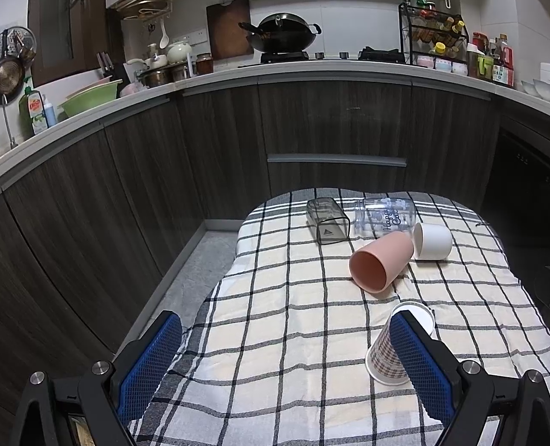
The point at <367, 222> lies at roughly 19 inches from the camera.
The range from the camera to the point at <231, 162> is 45 inches.
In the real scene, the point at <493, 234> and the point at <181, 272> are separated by 47 inches, point to point.
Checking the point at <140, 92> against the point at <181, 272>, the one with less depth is the point at <140, 92>.
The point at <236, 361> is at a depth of 12 inches.
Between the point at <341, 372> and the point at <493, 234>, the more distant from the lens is the point at <493, 234>.
